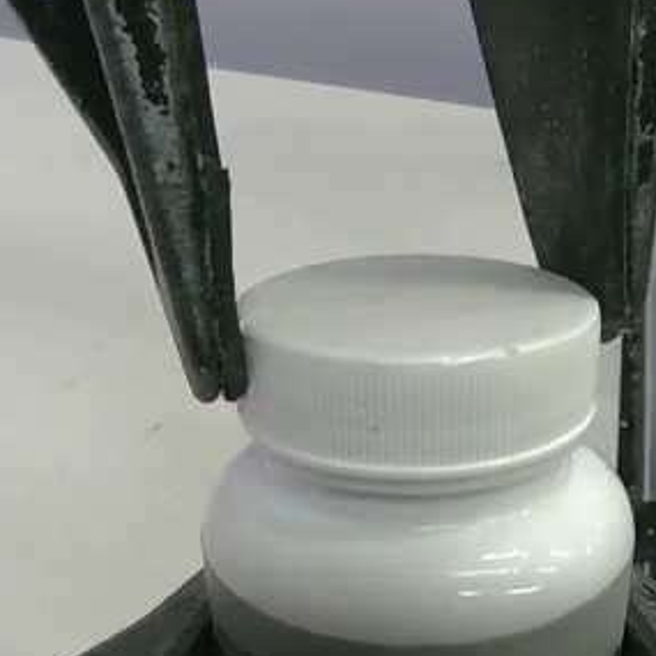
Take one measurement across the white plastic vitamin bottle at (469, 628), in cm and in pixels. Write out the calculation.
True size ≈ 4.3 cm
Edge pixels: (217, 628), (622, 628)
Size in pixels = 622 − 217 = 405 px
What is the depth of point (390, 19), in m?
0.630
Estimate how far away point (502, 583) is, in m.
0.084
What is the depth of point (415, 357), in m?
0.078
